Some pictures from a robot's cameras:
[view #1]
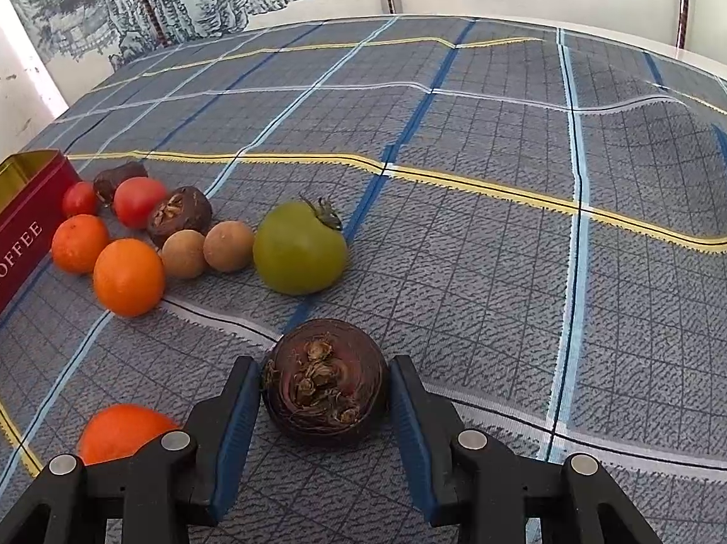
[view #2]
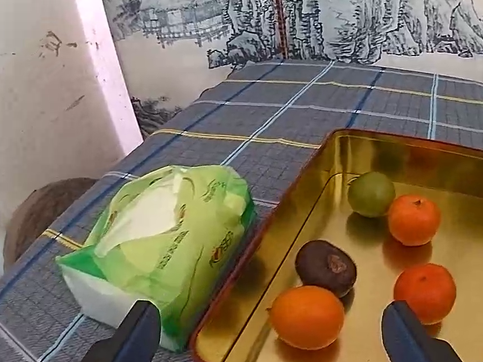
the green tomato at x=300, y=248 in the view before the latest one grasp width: 0.036 metres.
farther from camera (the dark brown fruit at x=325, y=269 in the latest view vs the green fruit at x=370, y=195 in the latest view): The green fruit.
